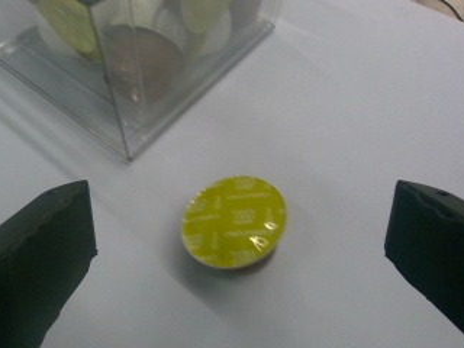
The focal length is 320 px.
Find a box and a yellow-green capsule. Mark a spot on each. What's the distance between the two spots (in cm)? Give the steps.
Box: at (122, 65), depth: about 14.6 cm
Yellow-green capsule: at (234, 221), depth: about 15.5 cm
Difference in the image plane: about 9.0 cm
Depth difference = 15.5 - 14.6 = 0.9 cm
Straight-line distance = sqrt(difference in the image plane^2 + depth difference^2) = sqrt(9.0^2 + 0.9^2) = 9.0 cm
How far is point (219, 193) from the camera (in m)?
0.17
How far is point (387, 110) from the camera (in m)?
0.25
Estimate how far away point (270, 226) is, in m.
0.15
